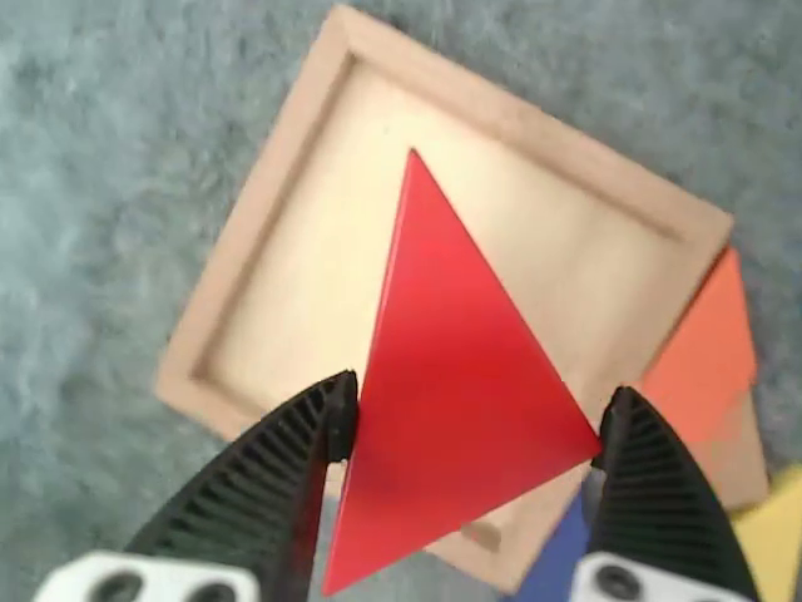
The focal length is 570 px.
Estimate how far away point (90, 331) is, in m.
0.18
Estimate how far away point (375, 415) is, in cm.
11.5
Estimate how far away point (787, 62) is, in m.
0.15
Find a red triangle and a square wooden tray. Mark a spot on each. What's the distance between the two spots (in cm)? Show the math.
Red triangle: at (439, 326), depth ≈ 10.9 cm
Square wooden tray: at (261, 207), depth ≈ 16.4 cm
Difference in the image plane ≈ 5.6 cm
Depth difference = 16.4 − 10.9 = 5.5 cm
Straight-line distance = √(difference in the image plane² + depth difference²) = √(5.6² + 5.5²) = 7.8 cm
